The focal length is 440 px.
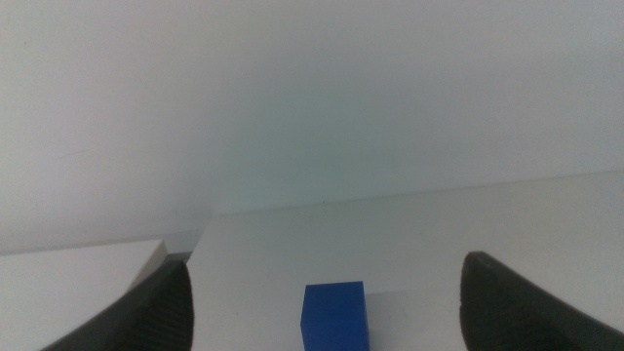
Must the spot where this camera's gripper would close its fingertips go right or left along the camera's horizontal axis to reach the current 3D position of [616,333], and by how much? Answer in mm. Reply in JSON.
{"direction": "right", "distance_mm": 49}

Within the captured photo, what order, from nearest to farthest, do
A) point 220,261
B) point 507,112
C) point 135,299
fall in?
point 135,299
point 220,261
point 507,112

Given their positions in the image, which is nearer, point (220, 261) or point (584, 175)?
point (220, 261)

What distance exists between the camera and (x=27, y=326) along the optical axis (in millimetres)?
464

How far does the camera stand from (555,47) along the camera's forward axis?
554 millimetres

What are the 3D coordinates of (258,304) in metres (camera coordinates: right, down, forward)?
(-0.053, 0.131, 0.450)

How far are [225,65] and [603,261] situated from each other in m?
0.481

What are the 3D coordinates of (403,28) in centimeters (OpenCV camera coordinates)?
(11.4, -18.3, 55.3)

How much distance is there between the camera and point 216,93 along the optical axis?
0.591m

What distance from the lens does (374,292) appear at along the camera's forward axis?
0.441 meters

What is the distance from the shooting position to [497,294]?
0.318 ft

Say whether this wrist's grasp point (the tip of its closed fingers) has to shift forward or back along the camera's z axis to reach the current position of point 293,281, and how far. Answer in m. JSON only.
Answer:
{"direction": "forward", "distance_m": 0.359}

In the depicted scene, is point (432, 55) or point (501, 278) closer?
point (501, 278)

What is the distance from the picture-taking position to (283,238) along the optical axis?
22.56 inches

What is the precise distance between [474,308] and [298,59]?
49.9 centimetres

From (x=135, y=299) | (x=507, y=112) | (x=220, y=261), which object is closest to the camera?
(x=135, y=299)

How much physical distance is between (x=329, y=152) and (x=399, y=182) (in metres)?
0.111

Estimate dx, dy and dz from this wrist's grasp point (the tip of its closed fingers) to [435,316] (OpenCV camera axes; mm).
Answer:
(107, 95, 278)

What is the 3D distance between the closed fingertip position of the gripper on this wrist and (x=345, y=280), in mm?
359

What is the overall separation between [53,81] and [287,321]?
1.476ft

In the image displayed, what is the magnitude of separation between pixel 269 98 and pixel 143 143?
0.628 ft

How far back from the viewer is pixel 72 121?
61.3cm

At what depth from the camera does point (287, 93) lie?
0.588 metres

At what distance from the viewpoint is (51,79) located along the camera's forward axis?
23.25 inches

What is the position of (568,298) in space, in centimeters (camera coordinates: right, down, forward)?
(22.9, 10.9, 39.4)

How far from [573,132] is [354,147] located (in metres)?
0.293

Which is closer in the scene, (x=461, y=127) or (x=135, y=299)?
(x=135, y=299)
